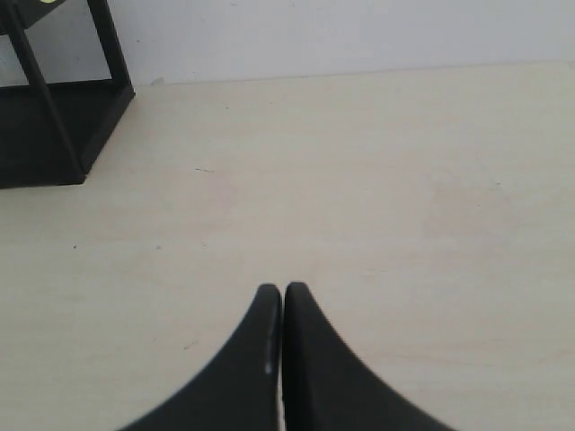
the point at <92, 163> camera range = 50.0 cm
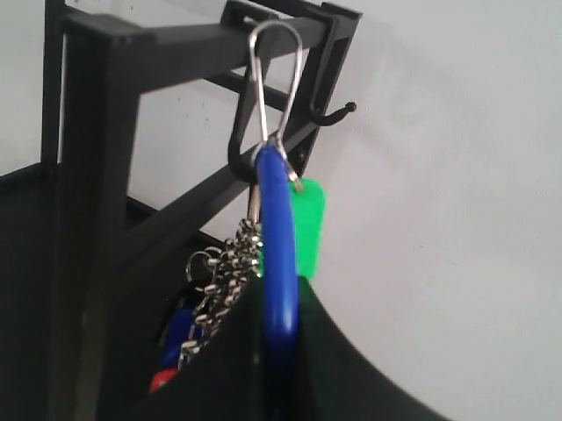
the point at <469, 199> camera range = 30.1 cm
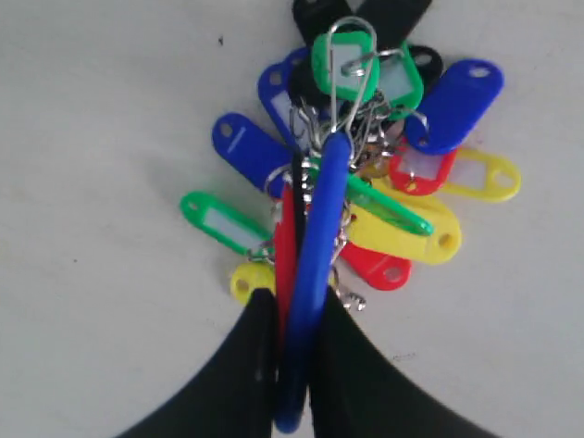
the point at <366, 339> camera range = 9.3 cm
